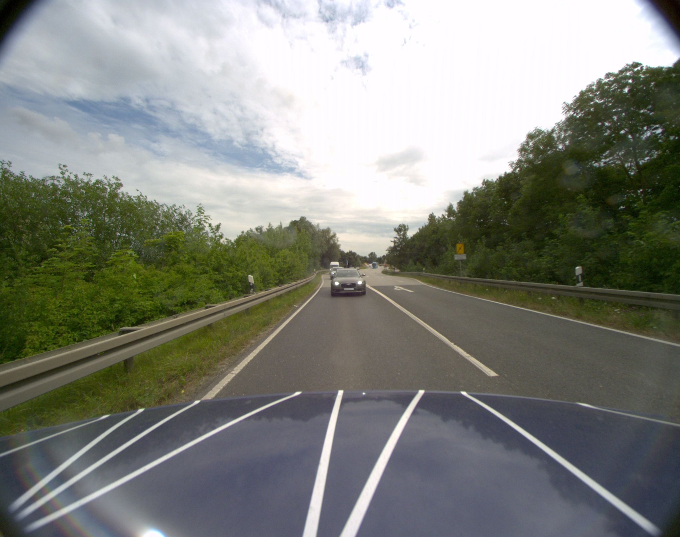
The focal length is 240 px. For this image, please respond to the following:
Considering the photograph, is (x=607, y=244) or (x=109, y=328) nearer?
(x=109, y=328)

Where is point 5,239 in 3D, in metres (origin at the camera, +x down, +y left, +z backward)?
(-1.05, 10.96, -7.78)

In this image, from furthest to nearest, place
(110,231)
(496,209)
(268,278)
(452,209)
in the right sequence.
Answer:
(452,209) > (496,209) > (268,278) > (110,231)

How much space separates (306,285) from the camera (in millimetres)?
18750

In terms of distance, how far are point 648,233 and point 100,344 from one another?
14.9 metres

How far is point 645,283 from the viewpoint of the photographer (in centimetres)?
717

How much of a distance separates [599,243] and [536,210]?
12.1 m

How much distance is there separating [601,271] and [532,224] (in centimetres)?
1104

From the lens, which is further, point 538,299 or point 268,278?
point 268,278

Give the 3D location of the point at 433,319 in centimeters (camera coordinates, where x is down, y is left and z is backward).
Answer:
(145, -279, -721)

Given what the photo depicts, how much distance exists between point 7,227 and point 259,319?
778 centimetres

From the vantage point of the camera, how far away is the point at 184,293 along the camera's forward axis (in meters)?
7.21

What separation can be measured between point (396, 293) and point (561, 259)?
25.1 ft

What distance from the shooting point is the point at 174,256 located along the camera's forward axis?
10040mm

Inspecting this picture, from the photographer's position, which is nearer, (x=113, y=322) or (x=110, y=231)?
(x=113, y=322)

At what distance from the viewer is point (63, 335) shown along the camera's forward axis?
13.9 feet

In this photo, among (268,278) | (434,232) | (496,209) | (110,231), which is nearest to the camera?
(110,231)

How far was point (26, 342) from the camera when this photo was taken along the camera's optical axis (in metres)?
3.48

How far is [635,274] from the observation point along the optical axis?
7169mm

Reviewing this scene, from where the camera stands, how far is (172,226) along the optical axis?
11.5m

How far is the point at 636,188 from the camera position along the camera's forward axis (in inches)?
599

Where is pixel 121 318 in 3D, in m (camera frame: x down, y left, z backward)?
(1.01, 4.68, -5.08)

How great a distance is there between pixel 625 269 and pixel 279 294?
39.5ft
